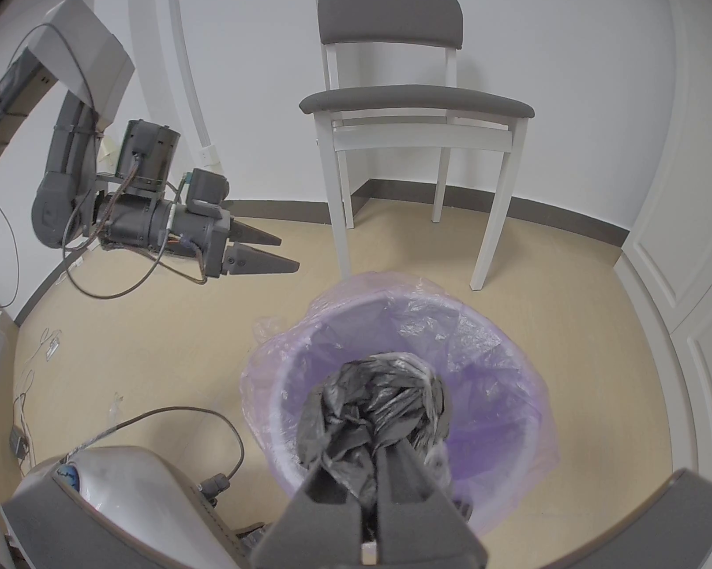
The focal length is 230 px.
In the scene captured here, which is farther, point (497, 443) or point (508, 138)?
point (508, 138)

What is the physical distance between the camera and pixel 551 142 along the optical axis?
583mm

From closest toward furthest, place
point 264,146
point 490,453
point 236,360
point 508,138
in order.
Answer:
1. point 490,453
2. point 508,138
3. point 236,360
4. point 264,146

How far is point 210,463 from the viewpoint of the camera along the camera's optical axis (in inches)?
12.12

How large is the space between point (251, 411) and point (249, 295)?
0.520 metres

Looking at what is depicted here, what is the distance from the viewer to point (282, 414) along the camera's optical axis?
16.2cm

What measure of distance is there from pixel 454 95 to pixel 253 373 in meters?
0.438

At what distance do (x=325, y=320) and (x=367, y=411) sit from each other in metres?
0.157

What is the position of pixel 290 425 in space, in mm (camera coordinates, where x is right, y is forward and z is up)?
(-53, 157, -110)

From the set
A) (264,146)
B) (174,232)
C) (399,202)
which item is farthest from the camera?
(399,202)

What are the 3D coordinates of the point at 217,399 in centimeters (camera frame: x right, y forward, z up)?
(-29.8, 40.8, -24.0)

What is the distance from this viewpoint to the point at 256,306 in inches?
23.61

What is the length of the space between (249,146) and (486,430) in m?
1.058

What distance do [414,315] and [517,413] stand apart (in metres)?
0.141

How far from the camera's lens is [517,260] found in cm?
63.4

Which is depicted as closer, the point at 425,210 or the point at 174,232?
the point at 174,232

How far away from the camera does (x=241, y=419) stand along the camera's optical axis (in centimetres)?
37.6

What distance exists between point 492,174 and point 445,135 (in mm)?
626

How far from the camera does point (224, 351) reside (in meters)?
0.499

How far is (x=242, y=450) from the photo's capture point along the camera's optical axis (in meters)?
0.327

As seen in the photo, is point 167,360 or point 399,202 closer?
point 167,360

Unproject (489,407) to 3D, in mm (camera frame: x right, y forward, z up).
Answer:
(123, 174, -112)

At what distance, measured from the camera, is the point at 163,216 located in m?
0.170
